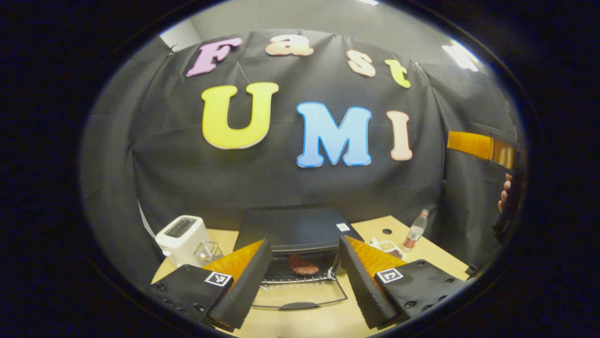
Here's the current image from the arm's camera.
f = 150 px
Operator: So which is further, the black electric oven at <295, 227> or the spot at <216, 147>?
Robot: spot at <216, 147>
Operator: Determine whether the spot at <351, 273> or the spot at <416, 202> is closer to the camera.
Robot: spot at <351, 273>
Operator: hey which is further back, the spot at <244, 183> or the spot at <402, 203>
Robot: spot at <402, 203>
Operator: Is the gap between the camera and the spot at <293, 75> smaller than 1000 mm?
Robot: yes
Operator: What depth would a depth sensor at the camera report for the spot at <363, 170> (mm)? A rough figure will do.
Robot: 664
